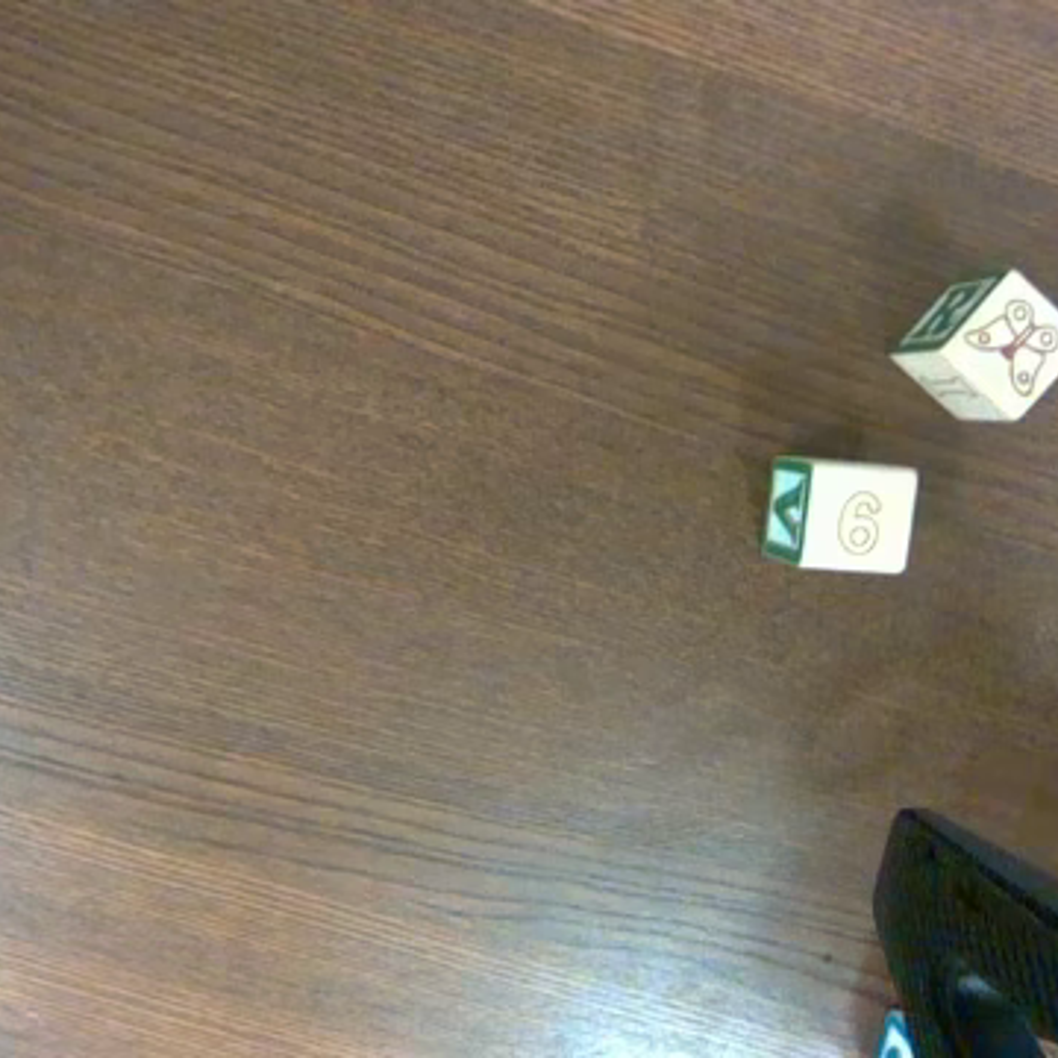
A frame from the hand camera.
### will need to grip the green-faced cube @ (985, 351), how wide is it
(A) 0.016 metres
(B) 0.025 metres
(C) 0.040 metres
(D) 0.010 metres
C

